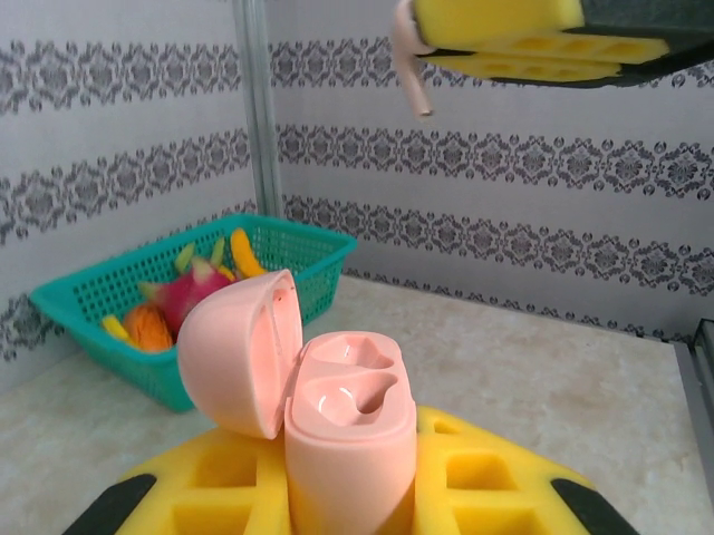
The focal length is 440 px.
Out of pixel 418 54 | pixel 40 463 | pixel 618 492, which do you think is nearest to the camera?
pixel 418 54

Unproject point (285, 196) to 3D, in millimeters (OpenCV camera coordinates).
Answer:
(-127, -146, 863)

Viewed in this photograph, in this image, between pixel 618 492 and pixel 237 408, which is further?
pixel 618 492

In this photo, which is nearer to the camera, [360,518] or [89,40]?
[360,518]

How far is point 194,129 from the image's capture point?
696 mm

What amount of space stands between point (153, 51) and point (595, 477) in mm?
731

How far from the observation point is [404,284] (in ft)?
2.67

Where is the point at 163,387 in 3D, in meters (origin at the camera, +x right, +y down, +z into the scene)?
(-0.187, 0.117, 0.439)

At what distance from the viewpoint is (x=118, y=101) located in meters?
0.58

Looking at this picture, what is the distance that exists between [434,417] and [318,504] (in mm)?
28

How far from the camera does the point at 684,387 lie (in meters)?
0.49

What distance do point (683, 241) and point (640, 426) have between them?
11.23 inches

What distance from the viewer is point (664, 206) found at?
57.3 centimetres

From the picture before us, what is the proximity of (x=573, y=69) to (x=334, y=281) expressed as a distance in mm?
517

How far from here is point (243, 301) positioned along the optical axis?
0.07 metres

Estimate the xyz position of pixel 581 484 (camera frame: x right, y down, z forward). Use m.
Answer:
(0.032, 0.030, 0.060)

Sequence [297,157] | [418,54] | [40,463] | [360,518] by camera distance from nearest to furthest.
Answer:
1. [360,518]
2. [418,54]
3. [40,463]
4. [297,157]

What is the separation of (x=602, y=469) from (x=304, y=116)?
2.192 ft

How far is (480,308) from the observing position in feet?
2.14

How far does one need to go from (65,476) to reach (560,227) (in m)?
0.68

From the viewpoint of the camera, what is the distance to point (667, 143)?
0.55 meters

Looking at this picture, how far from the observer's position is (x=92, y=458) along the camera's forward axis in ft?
1.39
